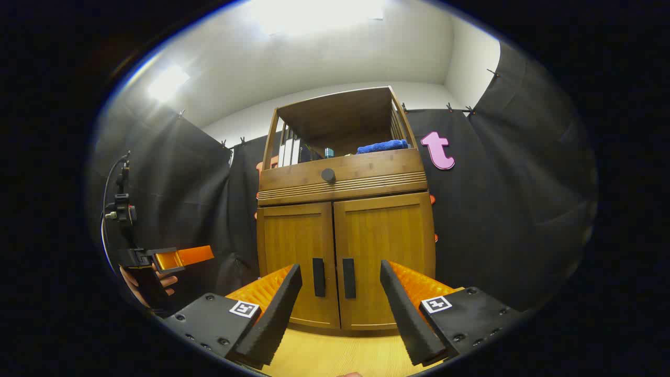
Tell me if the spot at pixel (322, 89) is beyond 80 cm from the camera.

yes

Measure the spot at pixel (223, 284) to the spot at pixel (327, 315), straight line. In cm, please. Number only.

91.4

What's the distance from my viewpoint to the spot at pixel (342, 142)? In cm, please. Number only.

100.6

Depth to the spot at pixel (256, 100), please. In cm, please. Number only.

193.7

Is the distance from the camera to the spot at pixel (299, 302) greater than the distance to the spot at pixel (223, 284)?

no

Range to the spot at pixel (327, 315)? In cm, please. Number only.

43.1

